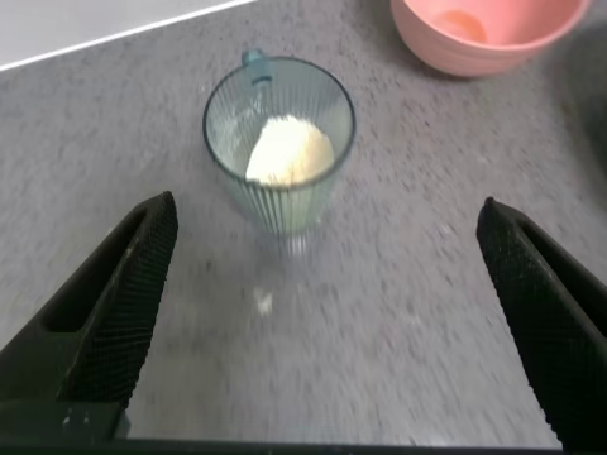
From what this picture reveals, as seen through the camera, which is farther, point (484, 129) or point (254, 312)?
point (484, 129)

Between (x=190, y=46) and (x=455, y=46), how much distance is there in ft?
0.742

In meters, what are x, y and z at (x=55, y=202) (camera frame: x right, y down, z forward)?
(-0.199, -0.020, 0.318)

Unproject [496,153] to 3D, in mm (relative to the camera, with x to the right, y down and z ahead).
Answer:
(158, -61, 339)

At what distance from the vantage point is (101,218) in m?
0.315

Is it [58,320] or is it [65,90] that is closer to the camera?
[58,320]

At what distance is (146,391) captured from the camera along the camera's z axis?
27.8 centimetres

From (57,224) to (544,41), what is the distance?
381 millimetres

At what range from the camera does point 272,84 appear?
24.7cm

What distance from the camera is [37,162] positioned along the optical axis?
329 millimetres

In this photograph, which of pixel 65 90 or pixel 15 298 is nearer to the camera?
pixel 15 298

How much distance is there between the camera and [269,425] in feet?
0.899

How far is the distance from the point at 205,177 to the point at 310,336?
0.490 ft

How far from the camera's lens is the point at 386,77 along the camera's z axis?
0.359 m

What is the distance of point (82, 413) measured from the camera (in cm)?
6.0

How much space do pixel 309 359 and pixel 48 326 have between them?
0.758 ft

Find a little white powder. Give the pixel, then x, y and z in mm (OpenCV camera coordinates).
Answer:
(288,151), at (-9, -49, 261)

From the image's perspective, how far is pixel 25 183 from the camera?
1.058 feet
